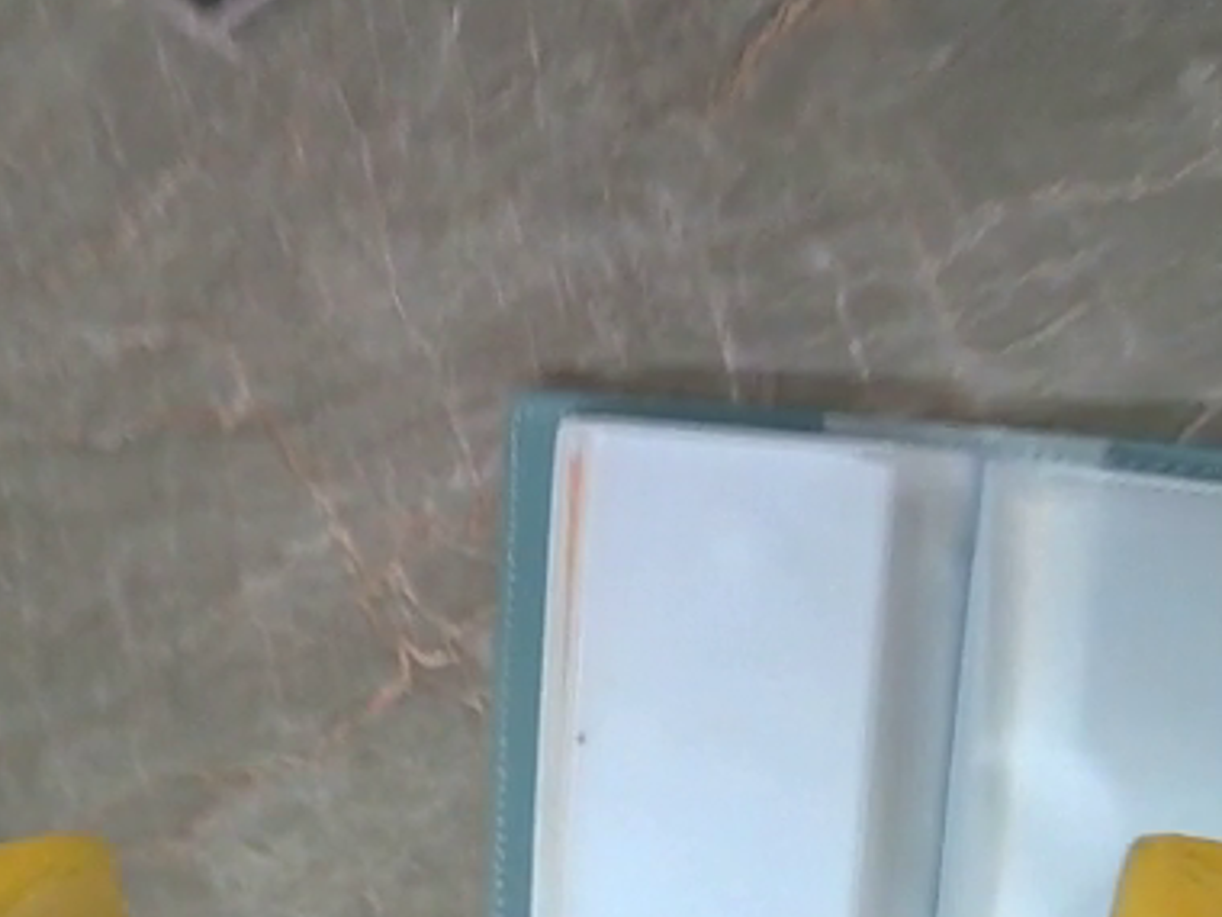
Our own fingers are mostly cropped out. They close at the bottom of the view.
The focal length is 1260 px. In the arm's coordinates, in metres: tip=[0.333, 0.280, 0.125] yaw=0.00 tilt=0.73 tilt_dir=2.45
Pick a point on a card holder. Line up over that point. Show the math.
Card holder: pixel (1017, 757)
Where the gripper would land: (1007, 668)
Offset right in the image ≈ 0.002 m
Offset up in the image ≈ -0.012 m
Image right, in the arm's axes = (cos(yaw), sin(yaw)) = (cos(0.00), sin(0.00)) = (1.000, 0.000)
Image up, in the arm's axes = (-sin(yaw), cos(yaw)) = (0.000, 1.000)
Move = offset right * image right + offset up * image up = 0.002 * (1.000, 0.000) + (-0.012) * (0.000, 1.000) = (0.002, -0.012) m
Goal = tip + move = (0.333, 0.280) + (0.002, -0.012) = (0.335, 0.268) m
Length of the move = sqrt(0.002^2 + (-0.012)^2) = 0.012 m
Lined up before moving (within 0.02 m)? 0.012 < 0.02, so yes
